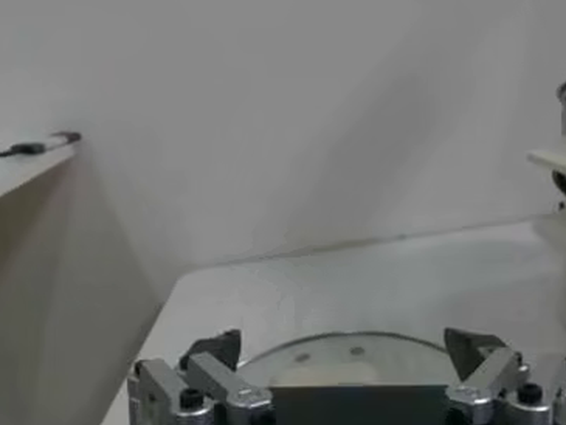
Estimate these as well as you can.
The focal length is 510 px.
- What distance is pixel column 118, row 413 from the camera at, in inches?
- Approx. 18.7 in.
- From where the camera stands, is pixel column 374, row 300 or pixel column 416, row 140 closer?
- Pixel column 374, row 300.
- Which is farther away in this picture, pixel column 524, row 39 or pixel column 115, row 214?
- Pixel column 115, row 214.
